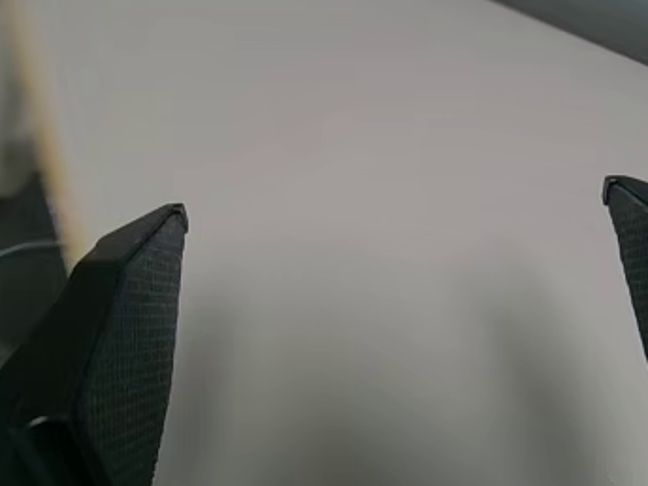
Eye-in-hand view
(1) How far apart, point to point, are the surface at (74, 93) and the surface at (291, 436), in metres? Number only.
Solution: 0.162
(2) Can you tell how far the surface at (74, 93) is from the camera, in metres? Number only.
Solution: 0.269
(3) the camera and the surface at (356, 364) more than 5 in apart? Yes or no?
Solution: Yes.
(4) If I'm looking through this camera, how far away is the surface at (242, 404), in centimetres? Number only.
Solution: 17.9
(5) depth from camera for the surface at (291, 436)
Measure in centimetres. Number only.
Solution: 17.3
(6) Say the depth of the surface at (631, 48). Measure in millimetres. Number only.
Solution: 280
